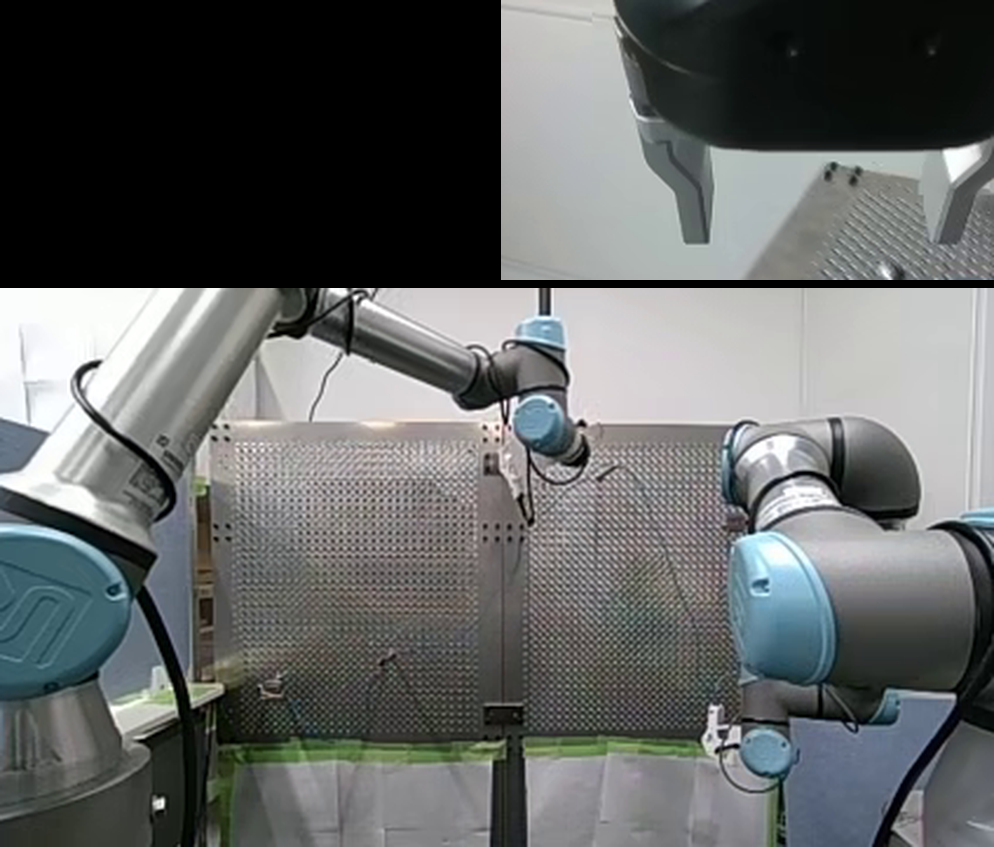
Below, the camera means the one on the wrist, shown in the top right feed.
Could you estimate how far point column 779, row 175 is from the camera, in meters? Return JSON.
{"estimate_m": 1.324}
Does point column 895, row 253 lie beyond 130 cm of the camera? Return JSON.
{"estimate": false}
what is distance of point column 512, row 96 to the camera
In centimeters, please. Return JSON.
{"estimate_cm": 150.8}
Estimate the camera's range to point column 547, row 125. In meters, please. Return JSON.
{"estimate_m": 1.499}
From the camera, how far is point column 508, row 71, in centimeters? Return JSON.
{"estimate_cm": 148.8}
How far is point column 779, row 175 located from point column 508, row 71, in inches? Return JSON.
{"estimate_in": 26.5}
